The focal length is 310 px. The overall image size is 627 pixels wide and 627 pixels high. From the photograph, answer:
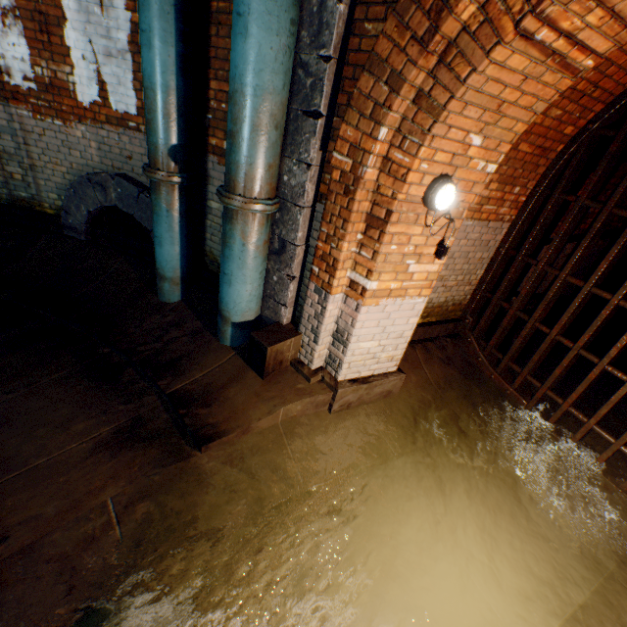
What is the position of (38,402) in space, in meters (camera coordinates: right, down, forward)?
(-2.68, 0.87, 3.06)

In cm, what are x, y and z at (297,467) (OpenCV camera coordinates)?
(-16, 152, 309)

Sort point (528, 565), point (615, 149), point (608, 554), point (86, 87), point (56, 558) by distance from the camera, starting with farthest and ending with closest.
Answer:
1. point (86, 87)
2. point (615, 149)
3. point (608, 554)
4. point (528, 565)
5. point (56, 558)

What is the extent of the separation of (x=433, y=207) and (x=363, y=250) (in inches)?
26.9

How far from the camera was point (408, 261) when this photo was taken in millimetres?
2994

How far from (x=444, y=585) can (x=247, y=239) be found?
11.7ft

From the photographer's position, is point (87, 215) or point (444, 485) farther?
point (87, 215)

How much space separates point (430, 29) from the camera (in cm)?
195

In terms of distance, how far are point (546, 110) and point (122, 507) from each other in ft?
17.8

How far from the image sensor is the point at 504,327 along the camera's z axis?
4723mm

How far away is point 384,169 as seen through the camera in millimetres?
2541

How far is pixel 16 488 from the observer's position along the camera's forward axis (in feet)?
7.95

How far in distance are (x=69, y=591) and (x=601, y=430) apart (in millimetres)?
5421

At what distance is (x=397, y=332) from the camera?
3.55 metres

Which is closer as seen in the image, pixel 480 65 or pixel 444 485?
pixel 480 65

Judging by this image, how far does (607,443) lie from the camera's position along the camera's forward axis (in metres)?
4.48

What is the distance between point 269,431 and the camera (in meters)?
3.31

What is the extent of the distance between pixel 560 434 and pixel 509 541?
6.30 feet

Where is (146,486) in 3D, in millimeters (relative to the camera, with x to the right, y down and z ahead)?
(-1402, 1451, 2631)

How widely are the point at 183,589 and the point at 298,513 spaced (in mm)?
1011

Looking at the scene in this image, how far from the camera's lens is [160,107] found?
3219 mm

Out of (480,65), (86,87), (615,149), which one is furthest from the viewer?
(86,87)

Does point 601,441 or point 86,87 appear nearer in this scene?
point 86,87
